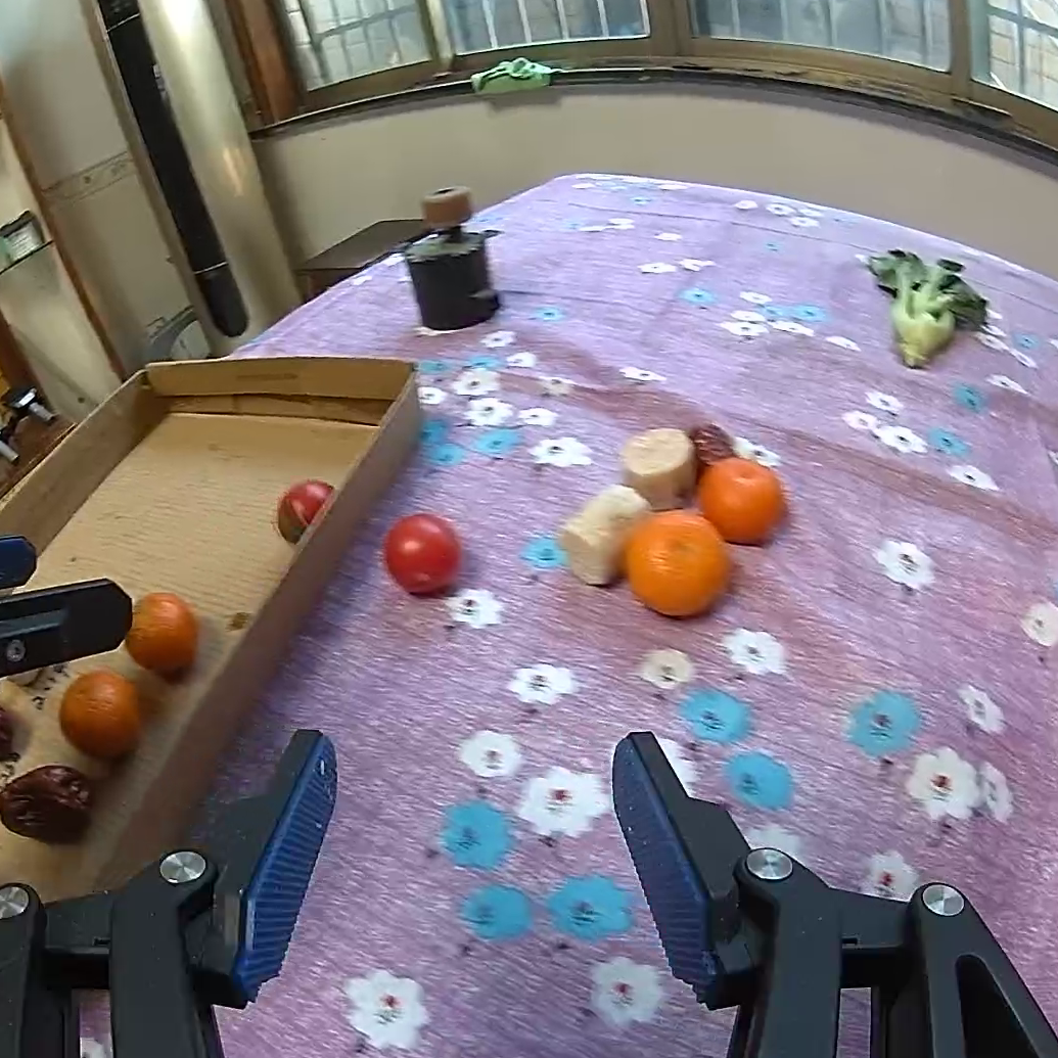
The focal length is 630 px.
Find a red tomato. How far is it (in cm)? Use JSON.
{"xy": [421, 551], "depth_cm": 23.2}
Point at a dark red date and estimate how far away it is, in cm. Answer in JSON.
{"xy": [46, 801], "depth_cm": 17.7}
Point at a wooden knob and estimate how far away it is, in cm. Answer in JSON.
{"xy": [449, 208], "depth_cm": 35.4}
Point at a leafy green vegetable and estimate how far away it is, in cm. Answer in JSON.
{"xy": [927, 304], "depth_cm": 29.5}
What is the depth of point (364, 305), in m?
0.44
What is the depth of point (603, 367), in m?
0.32
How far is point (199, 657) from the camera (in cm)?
23.8
